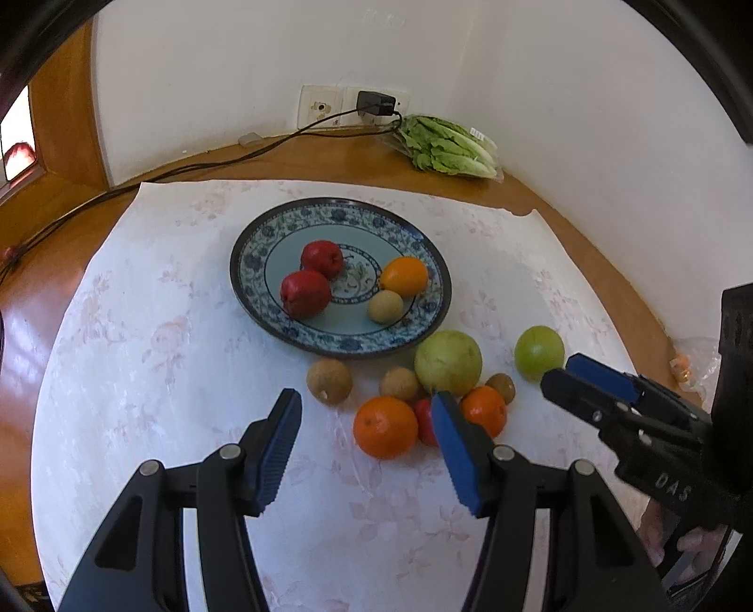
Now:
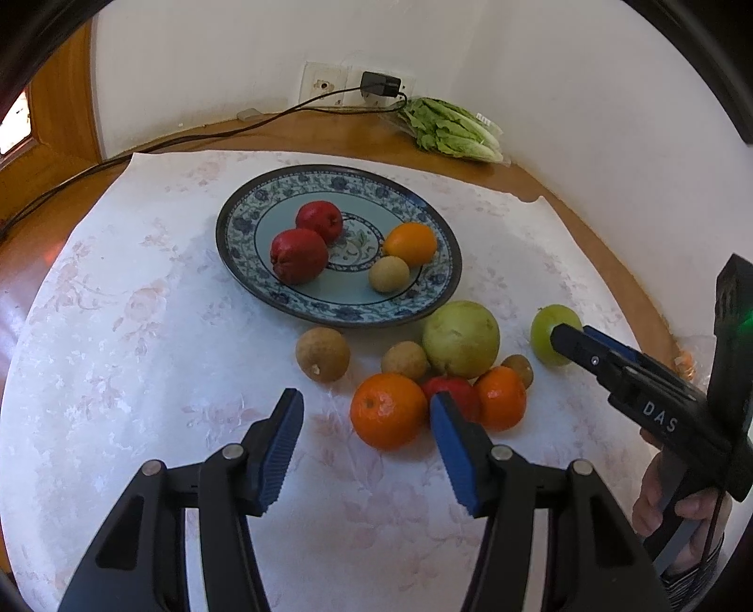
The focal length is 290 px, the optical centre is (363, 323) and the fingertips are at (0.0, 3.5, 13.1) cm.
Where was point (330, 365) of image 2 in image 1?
[336, 391]
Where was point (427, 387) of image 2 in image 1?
[417, 407]
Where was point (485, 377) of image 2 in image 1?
[469, 396]
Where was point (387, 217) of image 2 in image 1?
[384, 247]
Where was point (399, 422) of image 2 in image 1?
[393, 437]
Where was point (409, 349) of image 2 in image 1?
[402, 375]
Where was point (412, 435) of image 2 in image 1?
[404, 447]
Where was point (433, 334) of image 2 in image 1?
[422, 361]
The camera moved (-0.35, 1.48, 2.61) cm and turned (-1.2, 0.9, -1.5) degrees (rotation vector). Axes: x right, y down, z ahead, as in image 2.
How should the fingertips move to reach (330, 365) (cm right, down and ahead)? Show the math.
Same point in image 1: (336, 391)
Lens distortion: small
Corrected for the turn = (336, 391) rotated by (1.2, -0.9, 1.5) degrees = (330, 384)
Parallax in y = 384 - 365 = 19 px
Pixels from centre = 384 - 323 = 61 px
Depth = (focal length · move down - pixels from centre · move ahead) / parallax = (290 · 1.48 - 61 · 2.61) / 19 = (429.2 - 159.21) / 19 = 269.99 / 19 = 14.2 cm
Right of the camera = (x - centre x) · depth / focal length = (330 - 363) · 14.2 / 290 = -1.6 cm
Down from the camera = (y - centre y) · depth / focal length = (365 - 323) · 14.2 / 290 = 2.1 cm
From the fingertips = (right, down, depth) - fingertips = (-1.6, 2.1, 14.2) - (0.0, 3.5, 13.1) = (-1.6, -1.4, 1.1) cm
Would the fingertips close on that exact spot? maybe
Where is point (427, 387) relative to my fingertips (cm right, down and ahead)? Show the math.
Same point in image 1: (417, 407)
Lens distortion: small
Corrected for the turn = (417, 407) rotated by (1.2, -0.9, 1.5) degrees = (410, 402)
Parallax in x = 410 - 427 = -17 px
Pixels from centre = 410 - 363 = 47 px
Depth = (focal length · move right - pixels from centre · move ahead) / parallax = (290 · (-0.35) - 47 · 2.61) / (-17) = (-101.5 - 122.67) / (-17) = -224.17 / (-17) = 13.2 cm
Right of the camera = (x - centre x) · depth / focal length = (427 - 363) · 13.2 / 290 = 2.9 cm
Down from the camera = (y - centre y) · depth / focal length = (387 - 323) · 13.2 / 290 = 2.9 cm
From the fingertips = (right, down, depth) - fingertips = (2.9, 2.9, 13.2) - (0.0, 3.5, 13.1) = (2.9, -0.6, 0.1) cm
Would the fingertips close on that exact spot? maybe
